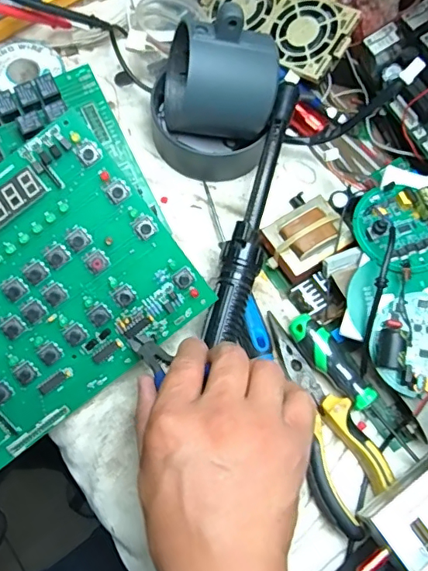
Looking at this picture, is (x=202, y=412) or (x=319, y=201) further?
(x=319, y=201)

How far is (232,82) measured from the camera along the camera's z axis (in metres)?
0.381

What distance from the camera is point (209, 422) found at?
0.830 ft

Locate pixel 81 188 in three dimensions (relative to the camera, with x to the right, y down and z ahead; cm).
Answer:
(-8.8, -6.4, 33.1)

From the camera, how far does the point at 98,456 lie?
0.356 m

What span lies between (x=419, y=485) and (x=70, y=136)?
0.310 m

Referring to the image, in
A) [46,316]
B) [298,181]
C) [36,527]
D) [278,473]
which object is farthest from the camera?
[36,527]

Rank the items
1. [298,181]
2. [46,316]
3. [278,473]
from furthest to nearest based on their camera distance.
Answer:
[298,181] > [46,316] > [278,473]

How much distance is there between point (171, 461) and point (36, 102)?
0.300 m

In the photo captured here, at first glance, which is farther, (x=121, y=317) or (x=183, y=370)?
(x=121, y=317)

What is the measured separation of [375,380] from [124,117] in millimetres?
309

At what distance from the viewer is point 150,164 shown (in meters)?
0.444

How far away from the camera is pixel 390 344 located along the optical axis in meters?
0.340

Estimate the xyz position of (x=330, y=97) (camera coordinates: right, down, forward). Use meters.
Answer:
(0.108, -0.175, 0.484)

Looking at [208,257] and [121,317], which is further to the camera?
[208,257]

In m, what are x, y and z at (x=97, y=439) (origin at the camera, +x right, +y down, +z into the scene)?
(-0.084, 0.110, 0.358)

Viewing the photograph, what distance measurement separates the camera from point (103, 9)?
0.493 meters

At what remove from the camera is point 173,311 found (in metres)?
0.356

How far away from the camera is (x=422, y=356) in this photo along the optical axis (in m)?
0.355

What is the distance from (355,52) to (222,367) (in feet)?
1.132

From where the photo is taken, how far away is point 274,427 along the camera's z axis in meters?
0.259

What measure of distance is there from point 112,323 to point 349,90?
322mm

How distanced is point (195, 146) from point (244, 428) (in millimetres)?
259
